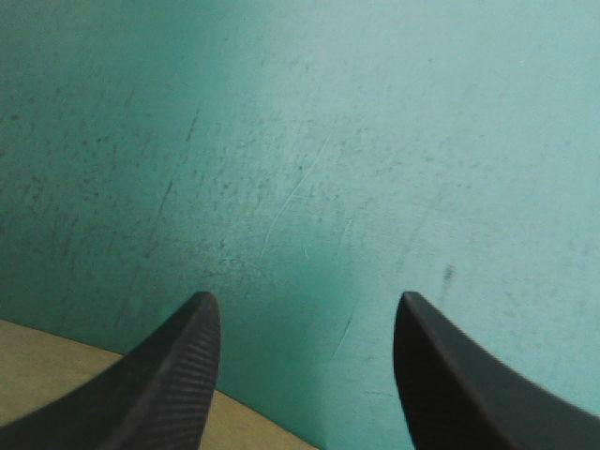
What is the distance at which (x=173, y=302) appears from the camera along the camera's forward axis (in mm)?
300

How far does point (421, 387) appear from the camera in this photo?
99mm

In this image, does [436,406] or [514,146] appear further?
[514,146]

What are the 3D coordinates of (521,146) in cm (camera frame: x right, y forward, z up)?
(14.8, 31.0, 3.8)

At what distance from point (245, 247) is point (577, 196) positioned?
0.220m

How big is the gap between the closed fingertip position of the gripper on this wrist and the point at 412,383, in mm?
31

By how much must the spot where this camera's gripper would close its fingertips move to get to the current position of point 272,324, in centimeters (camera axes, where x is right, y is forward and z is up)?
(-1.8, 17.5, -4.6)

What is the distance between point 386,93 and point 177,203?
16.0 cm

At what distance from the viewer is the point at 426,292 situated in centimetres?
29.9

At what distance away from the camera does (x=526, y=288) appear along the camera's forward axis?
0.299 metres

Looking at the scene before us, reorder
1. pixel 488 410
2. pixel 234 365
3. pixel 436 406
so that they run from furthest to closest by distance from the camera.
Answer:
pixel 234 365 → pixel 436 406 → pixel 488 410

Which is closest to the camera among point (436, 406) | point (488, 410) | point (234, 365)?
point (488, 410)

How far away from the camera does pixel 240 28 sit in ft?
1.063

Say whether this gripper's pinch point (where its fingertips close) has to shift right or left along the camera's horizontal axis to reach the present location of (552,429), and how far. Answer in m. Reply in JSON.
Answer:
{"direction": "right", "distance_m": 0.033}

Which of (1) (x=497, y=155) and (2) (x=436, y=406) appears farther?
(1) (x=497, y=155)

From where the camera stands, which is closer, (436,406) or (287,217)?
(436,406)

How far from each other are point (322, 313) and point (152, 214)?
12.9 centimetres

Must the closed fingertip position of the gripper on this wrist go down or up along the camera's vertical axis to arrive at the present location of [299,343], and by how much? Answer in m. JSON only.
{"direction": "down", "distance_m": 0.057}

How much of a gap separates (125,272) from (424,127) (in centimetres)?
21.9

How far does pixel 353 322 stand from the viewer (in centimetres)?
29.8

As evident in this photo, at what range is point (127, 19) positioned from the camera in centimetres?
32.6

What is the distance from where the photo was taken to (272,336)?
297 mm

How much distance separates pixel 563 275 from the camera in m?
0.300

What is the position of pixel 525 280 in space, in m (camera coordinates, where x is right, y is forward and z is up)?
(0.145, 0.300, -0.050)

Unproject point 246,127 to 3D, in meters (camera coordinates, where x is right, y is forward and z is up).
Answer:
(-0.036, 0.314, 0.051)

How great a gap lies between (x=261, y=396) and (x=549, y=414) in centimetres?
24.9

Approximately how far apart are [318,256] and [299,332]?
0.163ft
